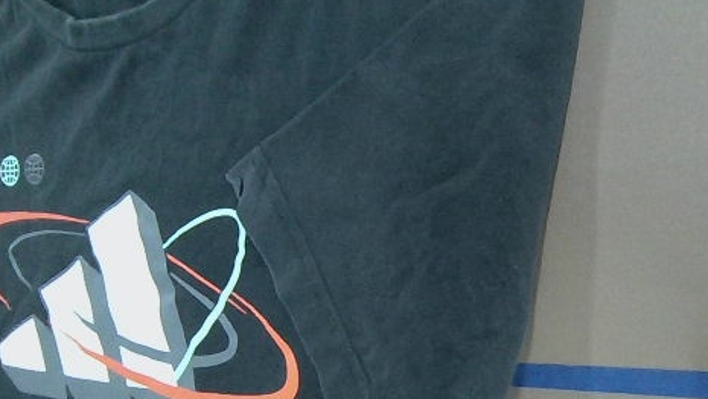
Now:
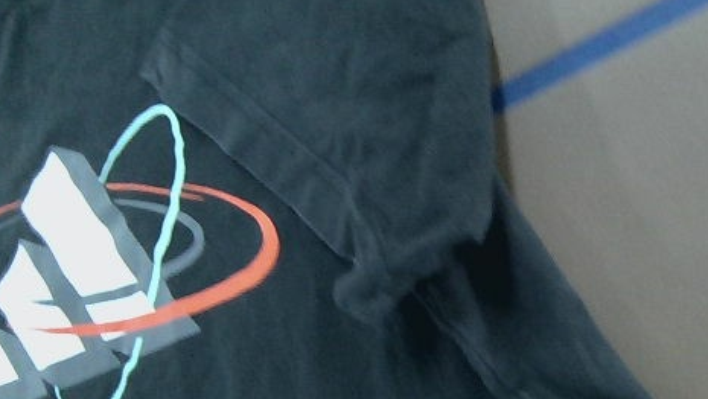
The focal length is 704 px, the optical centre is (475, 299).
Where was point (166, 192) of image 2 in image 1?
[217, 291]
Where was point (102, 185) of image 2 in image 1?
[164, 251]
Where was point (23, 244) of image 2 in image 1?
[81, 261]
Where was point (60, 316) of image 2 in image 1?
[96, 341]
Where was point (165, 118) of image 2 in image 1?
[235, 223]
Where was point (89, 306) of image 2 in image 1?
[122, 348]
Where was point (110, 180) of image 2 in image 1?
[171, 251]
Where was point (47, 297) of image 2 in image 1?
[89, 319]
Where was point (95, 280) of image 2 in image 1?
[134, 330]
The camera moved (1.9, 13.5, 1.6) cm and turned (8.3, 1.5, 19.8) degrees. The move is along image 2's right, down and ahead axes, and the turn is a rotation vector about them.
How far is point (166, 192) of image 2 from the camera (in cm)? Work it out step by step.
In image 1: (217, 291)
Lens distortion: small
Corrected for the turn = (217, 291) rotated by (-8.3, -1.5, -19.8) degrees = (222, 486)
Disparity in y = 486 - 192 = 294 px
Pixels from centre = 486 - 299 = 187 px
Depth = (focal length * move down - pixels from centre * move ahead) / disparity = (704 * 13.5 - 187 * 1.6) / 294 = (9504 - 299.2) / 294 = 9204.8 / 294 = 31.3 cm
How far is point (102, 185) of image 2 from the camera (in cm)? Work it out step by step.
In image 1: (164, 251)
Lens distortion: small
Corrected for the turn = (164, 251) rotated by (-8.3, -1.5, -19.8) degrees = (158, 465)
Disparity in y = 465 - 185 = 280 px
Pixels from centre = 465 - 299 = 166 px
Depth = (focal length * move down - pixels from centre * move ahead) / disparity = (704 * 13.5 - 166 * 1.6) / 280 = (9504 - 265.6) / 280 = 9238.4 / 280 = 33.0 cm
